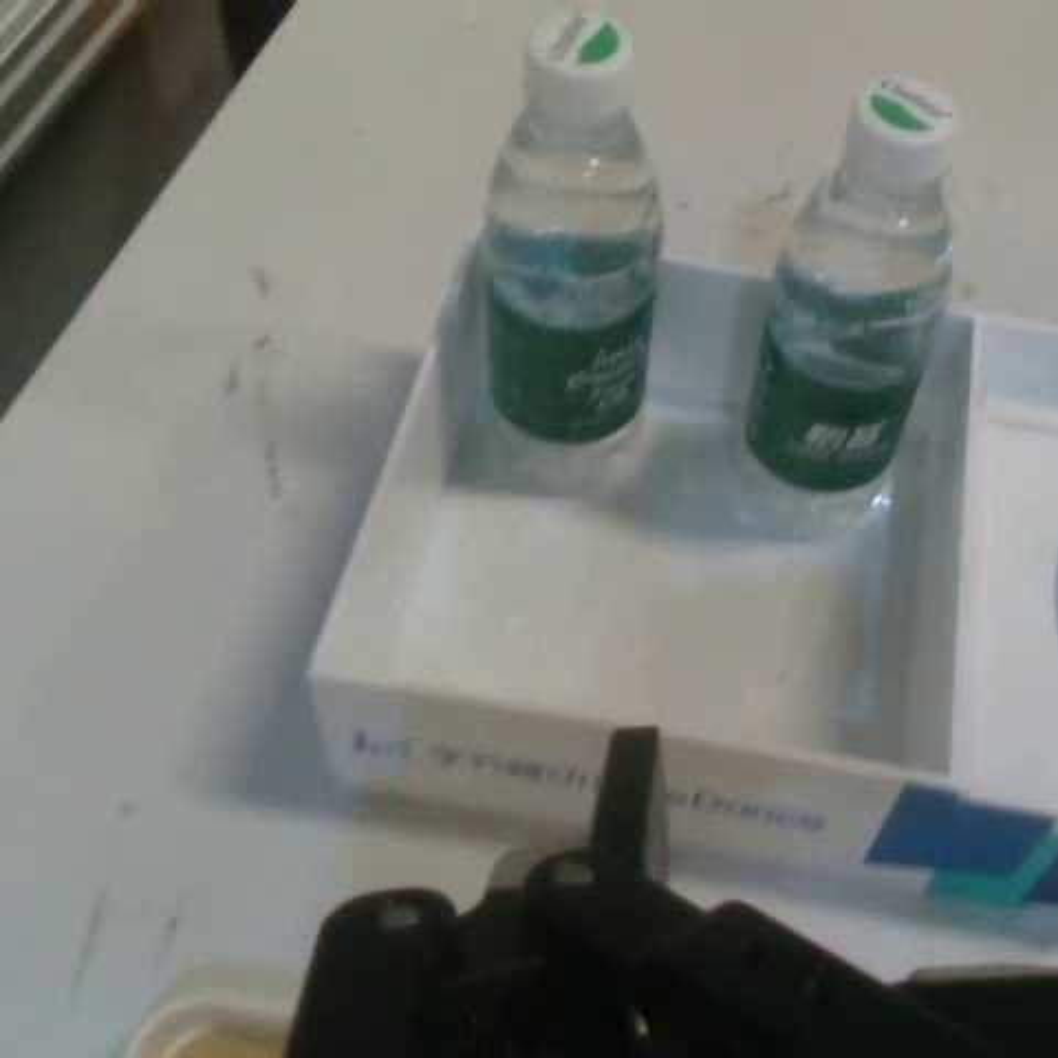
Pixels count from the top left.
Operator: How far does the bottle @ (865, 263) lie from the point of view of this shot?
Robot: The bottle @ (865, 263) lies at roughly 0.418 m from the camera.
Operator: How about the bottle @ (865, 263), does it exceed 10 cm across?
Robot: No
